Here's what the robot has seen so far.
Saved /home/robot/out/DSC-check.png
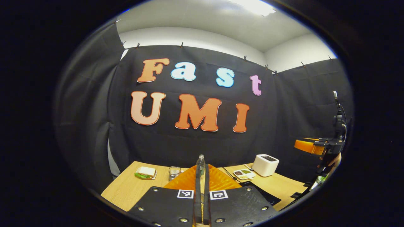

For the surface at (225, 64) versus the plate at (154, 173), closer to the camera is the plate at (154, 173).
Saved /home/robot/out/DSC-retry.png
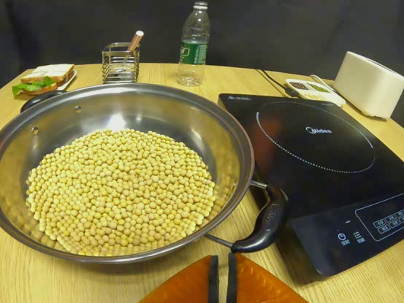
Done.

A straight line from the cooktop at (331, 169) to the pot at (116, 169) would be 10 in long.
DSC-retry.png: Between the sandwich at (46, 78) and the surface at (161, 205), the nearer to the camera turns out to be the surface at (161, 205).
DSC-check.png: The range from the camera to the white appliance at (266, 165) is 20 in.
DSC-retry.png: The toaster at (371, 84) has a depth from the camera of 18 in.
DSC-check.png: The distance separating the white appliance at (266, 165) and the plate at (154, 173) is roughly 29 in.
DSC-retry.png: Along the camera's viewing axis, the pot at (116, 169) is 10 in out.
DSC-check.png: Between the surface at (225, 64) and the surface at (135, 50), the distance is 40 in.
